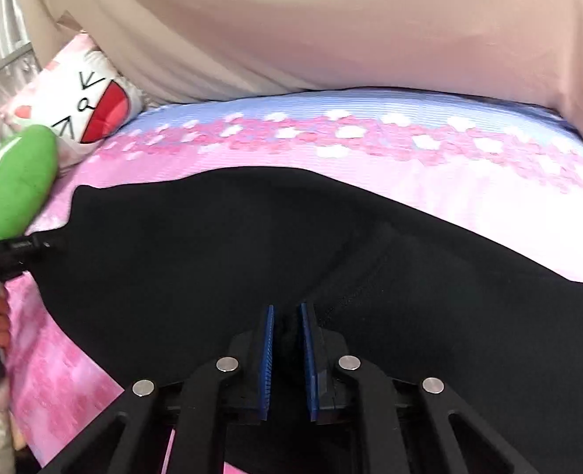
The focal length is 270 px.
Is the gap between the camera and pixel (x=428, y=311) smaller than 10 cm? Answer yes or no.
Answer:
no
I'd like to know which is nearer the camera: pixel (x=288, y=119) or pixel (x=432, y=164).
Answer:
pixel (x=432, y=164)
Between pixel (x=296, y=281) and pixel (x=450, y=291), how far is it, in centimeters? Leave out the unit.
Answer:
10.3
What's nearer the camera in this picture, pixel (x=296, y=281) or pixel (x=271, y=61)?
Answer:
pixel (x=296, y=281)
I want to know how far pixel (x=353, y=21) is from pixel (x=432, y=164). I need it in centimeters. Leave out the unit.
Answer:
22.3
Find the depth of pixel (x=353, y=21). I need it in centimeters. Leave out the unit.
Answer:
27.8
Compute the depth of pixel (x=450, y=291) in camera coordinates. I need it in centimeters. Leave out the unit.
Answer:
15.0
How far is pixel (x=271, y=61) away from pixel (x=288, y=119), in centimeters? Leave out the unit.
Answer:
11.9
